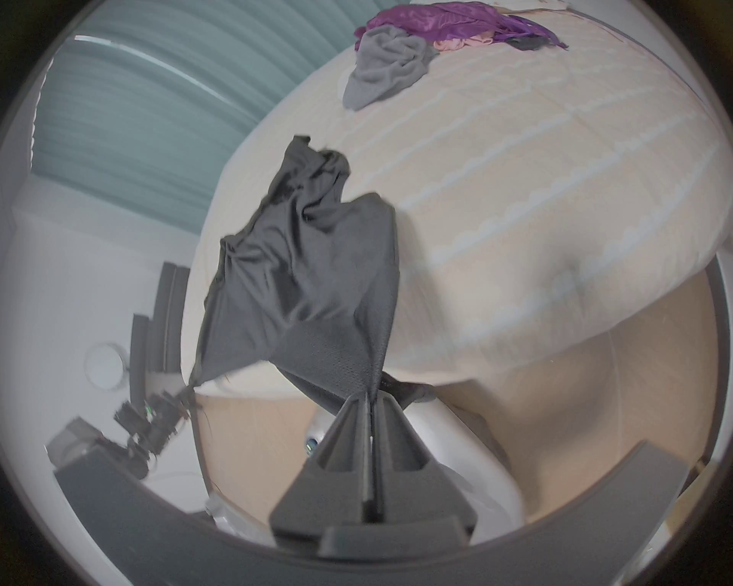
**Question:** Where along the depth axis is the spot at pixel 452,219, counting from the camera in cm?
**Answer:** 17.9 centimetres

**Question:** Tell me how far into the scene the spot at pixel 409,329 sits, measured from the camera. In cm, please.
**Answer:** 18.2 centimetres

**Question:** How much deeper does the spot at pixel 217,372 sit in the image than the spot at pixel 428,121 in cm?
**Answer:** 14.7 centimetres

